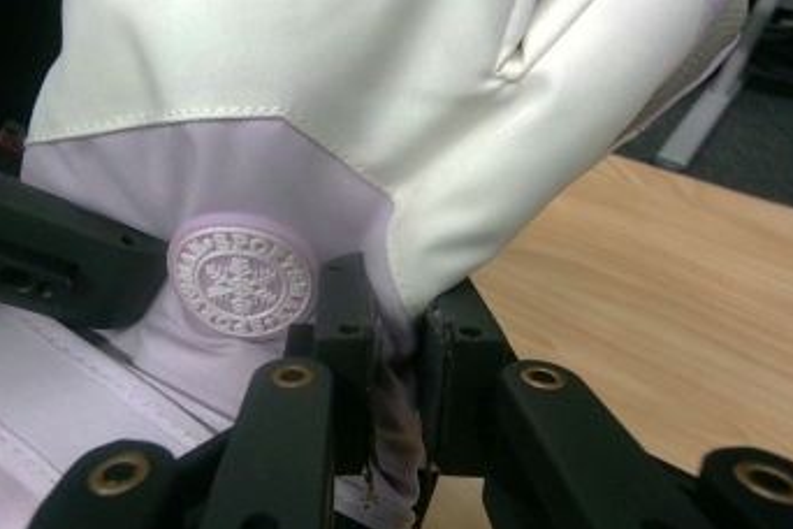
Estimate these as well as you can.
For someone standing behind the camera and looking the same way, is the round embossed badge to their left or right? Left.
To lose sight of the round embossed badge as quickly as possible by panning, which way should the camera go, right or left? Right.
